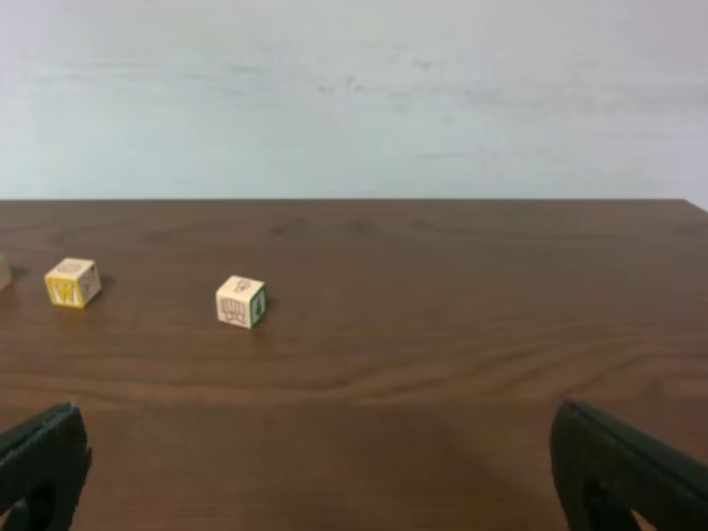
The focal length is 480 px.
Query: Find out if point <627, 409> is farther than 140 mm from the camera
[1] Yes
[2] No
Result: 1
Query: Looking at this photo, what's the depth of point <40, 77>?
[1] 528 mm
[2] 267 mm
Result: 1
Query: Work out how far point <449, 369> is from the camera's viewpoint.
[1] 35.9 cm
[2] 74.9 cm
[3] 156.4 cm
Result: 1
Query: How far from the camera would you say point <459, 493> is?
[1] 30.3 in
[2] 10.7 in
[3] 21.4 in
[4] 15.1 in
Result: 2
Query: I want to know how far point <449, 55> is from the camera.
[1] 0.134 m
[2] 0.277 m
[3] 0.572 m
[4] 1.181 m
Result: 3
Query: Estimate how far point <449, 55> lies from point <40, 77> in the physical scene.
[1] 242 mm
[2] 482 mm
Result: 2
